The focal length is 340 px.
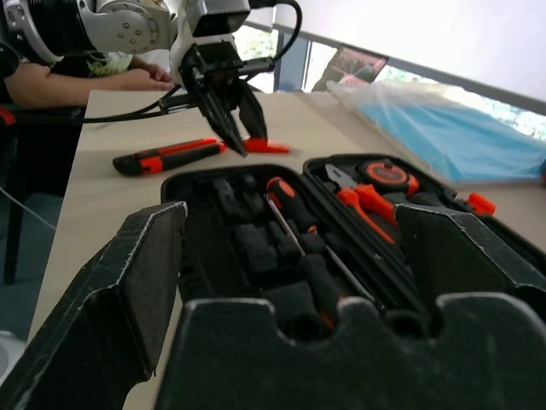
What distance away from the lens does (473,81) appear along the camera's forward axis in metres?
0.88

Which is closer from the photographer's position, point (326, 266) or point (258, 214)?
point (326, 266)

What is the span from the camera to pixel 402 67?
3.427 feet

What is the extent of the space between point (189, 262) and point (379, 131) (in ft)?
1.41

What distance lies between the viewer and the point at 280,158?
449 millimetres

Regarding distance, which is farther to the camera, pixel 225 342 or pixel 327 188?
pixel 327 188

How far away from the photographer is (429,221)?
0.271 feet

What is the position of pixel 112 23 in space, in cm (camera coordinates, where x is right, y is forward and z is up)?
(-14.4, 30.6, 16.2)

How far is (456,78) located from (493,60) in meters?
0.09

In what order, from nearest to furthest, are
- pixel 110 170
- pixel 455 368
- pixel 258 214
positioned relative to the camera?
pixel 455 368
pixel 258 214
pixel 110 170

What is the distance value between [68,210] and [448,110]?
0.66m

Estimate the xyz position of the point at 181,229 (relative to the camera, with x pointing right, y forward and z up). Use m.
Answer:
(-0.026, 0.099, -0.008)

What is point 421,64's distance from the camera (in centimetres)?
100.7

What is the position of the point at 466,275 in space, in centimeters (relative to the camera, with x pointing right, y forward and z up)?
(4.0, 6.8, -1.5)

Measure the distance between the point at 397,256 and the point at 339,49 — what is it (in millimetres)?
1042

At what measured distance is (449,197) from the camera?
0.35 m

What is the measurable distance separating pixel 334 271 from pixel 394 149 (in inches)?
12.86

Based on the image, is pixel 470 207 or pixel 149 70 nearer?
pixel 470 207

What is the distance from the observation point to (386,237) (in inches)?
11.28

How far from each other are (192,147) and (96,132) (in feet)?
0.48

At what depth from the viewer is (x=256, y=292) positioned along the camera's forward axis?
0.772 ft

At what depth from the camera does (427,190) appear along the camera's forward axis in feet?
1.21

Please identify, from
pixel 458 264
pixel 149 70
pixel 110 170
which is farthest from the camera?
pixel 149 70
